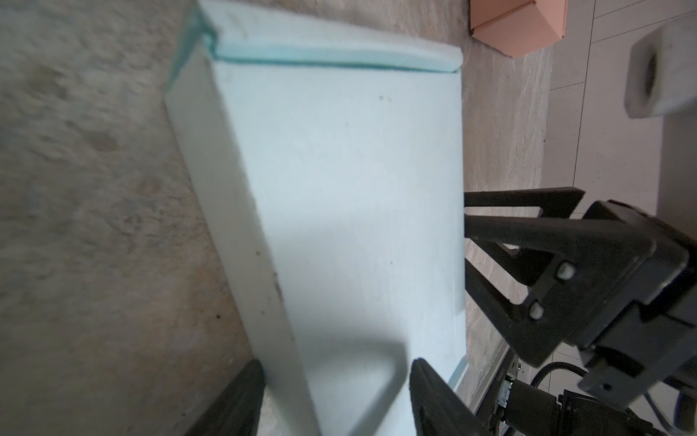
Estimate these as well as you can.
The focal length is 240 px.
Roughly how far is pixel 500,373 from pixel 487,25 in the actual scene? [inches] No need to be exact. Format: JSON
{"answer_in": 16}
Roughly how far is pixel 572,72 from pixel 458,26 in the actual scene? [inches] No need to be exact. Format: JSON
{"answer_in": 20}
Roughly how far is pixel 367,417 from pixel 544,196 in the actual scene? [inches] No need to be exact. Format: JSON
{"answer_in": 7}
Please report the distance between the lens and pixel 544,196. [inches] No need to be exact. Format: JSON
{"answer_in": 6}
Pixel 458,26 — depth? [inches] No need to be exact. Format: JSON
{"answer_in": 7}
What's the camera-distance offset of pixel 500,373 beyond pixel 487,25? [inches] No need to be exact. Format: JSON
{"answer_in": 7}
